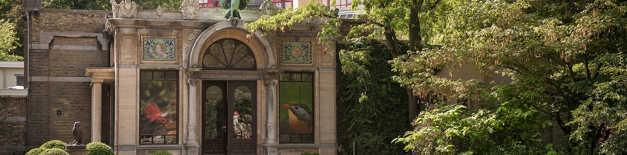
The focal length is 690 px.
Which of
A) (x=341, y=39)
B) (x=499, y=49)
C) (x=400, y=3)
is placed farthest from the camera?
(x=341, y=39)

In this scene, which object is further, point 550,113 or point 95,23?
point 95,23

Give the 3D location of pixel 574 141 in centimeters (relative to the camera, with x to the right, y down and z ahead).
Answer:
(577, 140, 1531)

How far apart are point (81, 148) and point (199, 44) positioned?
179 inches

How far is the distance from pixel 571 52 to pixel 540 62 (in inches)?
66.9

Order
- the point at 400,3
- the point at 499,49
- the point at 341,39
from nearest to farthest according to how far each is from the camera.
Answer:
the point at 499,49, the point at 400,3, the point at 341,39

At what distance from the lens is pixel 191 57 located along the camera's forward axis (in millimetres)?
20766

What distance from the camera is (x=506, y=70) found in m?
17.1

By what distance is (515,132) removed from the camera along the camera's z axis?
656 inches

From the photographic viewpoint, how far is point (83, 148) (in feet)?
62.4

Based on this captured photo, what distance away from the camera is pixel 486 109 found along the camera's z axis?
17.1m

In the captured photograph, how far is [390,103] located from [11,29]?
21.8 meters

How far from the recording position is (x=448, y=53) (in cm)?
1653

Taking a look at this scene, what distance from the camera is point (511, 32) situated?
49.8 ft

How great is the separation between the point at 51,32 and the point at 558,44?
16587mm

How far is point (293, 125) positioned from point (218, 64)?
3057 mm

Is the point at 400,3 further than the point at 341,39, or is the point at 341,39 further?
the point at 341,39

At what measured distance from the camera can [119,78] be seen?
20.5m

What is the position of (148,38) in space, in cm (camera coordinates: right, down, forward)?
(-496, -119, 2083)

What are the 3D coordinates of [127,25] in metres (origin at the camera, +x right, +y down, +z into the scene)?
(-5.50, -1.55, 20.50)

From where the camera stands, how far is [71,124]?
77.5 ft

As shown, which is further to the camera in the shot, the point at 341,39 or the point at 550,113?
the point at 341,39

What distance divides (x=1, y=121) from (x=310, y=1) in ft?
39.8
